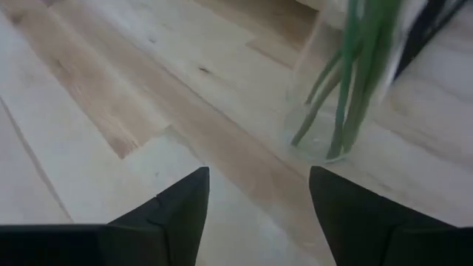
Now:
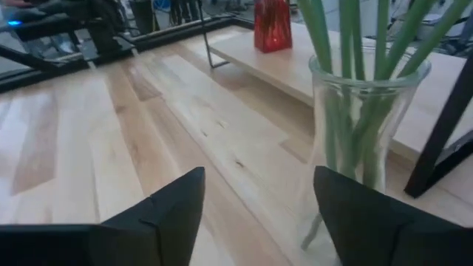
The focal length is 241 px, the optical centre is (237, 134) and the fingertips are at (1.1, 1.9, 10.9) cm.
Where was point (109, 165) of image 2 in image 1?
[26, 90]
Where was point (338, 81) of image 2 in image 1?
out of view
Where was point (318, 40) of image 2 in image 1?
out of view
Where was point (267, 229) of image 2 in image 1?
[251, 133]
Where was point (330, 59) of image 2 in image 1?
out of view
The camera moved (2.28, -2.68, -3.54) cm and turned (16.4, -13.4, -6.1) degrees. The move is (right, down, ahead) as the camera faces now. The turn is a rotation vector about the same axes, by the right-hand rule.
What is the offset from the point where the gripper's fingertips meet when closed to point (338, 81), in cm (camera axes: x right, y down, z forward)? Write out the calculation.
Same point in image 1: out of view, so can't triangulate
Depth by eye ≈ 9.9 cm
Right of the camera = (x - centre x) * depth / focal length = (338 - 237) * 9.9 / 241 = 4.1 cm
Down from the camera = (y - centre y) * depth / focal length = (81 - 134) * 9.9 / 241 = -2.2 cm
Offset = (right, down, depth) - fingertips = (4.1, -2.2, 9.9) - (1.1, 1.9, 10.9) = (3.0, -4.1, -1.0) cm
If I closed now, would that point be between the fingertips? no
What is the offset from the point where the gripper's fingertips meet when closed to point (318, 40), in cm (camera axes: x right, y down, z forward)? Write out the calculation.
Same point in image 1: out of view, so can't triangulate
Depth by eye ≈ 10.0 cm
Right of the camera = (x - centre x) * depth / focal length = (318 - 237) * 10.0 / 241 = 3.4 cm
Down from the camera = (y - centre y) * depth / focal length = (40 - 134) * 10.0 / 241 = -3.9 cm
Offset = (right, down, depth) - fingertips = (3.4, -3.9, 10.0) - (1.1, 1.9, 10.9) = (2.3, -5.8, -0.9) cm
If I closed now, would that point be between the fingertips? no
